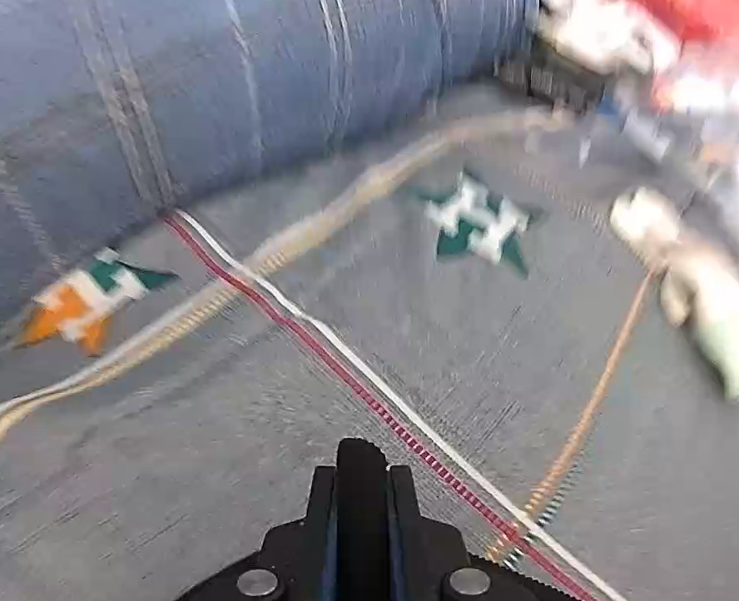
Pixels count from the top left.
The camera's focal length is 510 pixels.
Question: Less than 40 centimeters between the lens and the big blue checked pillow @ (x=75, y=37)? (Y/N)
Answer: Y.

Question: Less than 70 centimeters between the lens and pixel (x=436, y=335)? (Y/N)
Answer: Y.

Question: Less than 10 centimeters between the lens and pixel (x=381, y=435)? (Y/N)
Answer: N.

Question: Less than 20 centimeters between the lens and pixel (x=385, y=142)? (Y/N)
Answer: N.

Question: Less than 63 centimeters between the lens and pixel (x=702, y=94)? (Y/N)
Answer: Y.

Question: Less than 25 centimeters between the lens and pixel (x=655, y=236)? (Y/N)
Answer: N.

